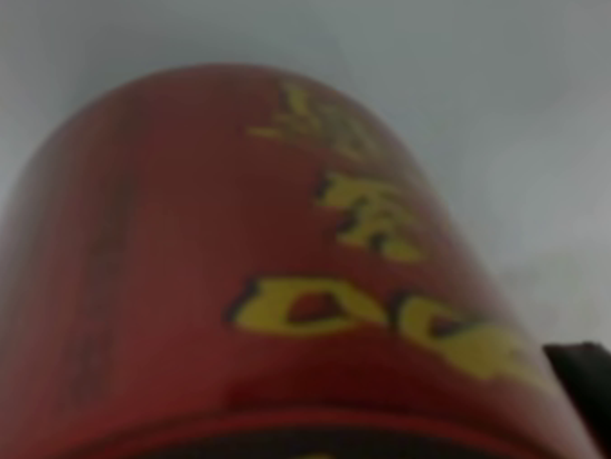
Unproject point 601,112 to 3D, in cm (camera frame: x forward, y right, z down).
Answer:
(14.7, 4.0, -1.6)

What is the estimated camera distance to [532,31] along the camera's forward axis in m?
0.146

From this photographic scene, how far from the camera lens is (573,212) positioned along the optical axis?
14.8cm

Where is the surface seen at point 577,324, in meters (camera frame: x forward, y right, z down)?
(0.149, 0.037, 0.013)

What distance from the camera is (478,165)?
148 millimetres

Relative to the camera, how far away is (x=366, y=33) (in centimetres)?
14.7

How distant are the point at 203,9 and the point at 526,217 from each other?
0.052 m

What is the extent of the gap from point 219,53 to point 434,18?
0.030 m

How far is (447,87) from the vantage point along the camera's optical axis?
0.483 ft

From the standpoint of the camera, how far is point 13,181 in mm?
150

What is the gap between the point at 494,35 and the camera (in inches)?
5.76

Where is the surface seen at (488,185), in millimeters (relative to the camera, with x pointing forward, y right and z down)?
(148, 25, -6)

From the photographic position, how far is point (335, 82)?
148 millimetres

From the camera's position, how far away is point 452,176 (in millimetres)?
148
